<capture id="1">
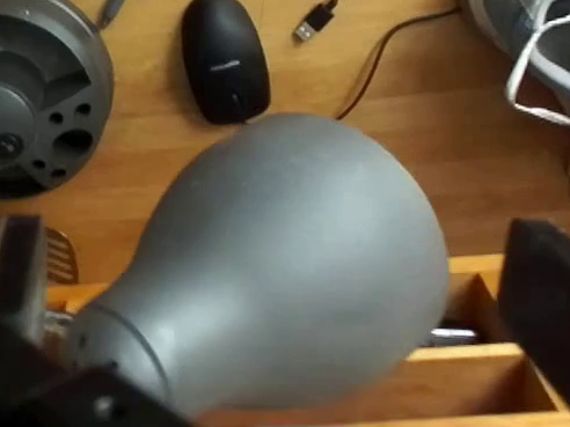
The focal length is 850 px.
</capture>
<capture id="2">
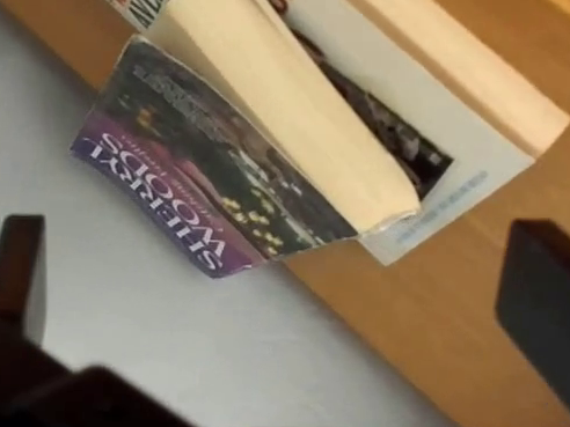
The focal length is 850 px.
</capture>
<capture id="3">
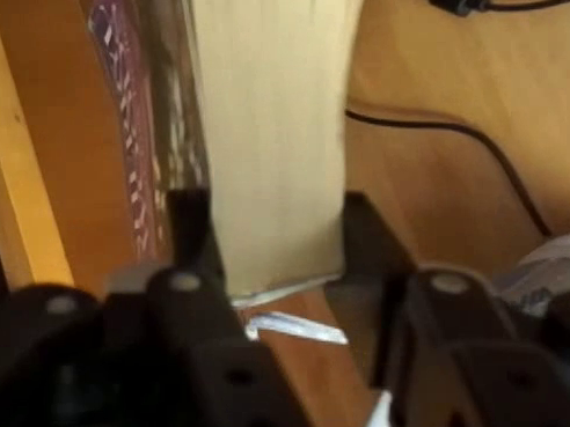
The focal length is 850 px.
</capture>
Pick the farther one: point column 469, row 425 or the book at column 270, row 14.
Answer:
the book at column 270, row 14
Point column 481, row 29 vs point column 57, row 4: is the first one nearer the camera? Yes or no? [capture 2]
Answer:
yes
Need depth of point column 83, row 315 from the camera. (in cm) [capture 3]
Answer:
11.8 cm
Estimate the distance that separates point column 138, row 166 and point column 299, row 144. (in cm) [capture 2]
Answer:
12.3 cm
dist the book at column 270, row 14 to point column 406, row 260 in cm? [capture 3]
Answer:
4.8 cm
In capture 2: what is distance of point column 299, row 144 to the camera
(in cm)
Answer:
29.8 cm
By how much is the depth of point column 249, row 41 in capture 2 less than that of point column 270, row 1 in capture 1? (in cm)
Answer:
35.4 cm
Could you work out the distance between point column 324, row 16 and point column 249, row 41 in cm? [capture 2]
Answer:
2.7 cm
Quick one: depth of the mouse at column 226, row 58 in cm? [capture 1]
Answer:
63.7 cm
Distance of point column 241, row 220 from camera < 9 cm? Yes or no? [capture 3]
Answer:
no
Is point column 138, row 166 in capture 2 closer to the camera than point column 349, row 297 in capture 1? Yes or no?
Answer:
no
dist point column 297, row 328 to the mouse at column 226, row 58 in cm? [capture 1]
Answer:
35.6 cm
